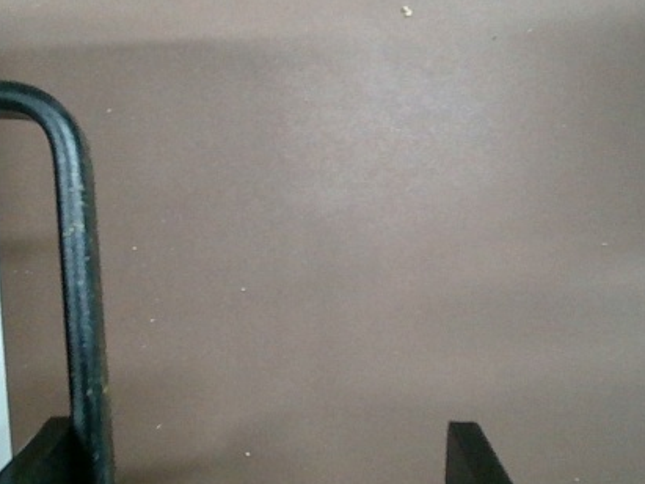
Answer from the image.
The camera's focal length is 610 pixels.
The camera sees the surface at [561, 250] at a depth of 33.0 cm.
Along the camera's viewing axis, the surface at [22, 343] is 28.4 cm out.
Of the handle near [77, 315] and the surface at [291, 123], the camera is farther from the surface at [291, 123].
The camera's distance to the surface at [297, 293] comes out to 30.8 cm.
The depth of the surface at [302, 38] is 30.8 cm.
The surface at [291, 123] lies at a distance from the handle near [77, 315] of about 19.3 cm.
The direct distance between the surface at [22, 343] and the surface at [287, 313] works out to 12.7 cm.
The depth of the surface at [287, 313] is 30.7 cm.
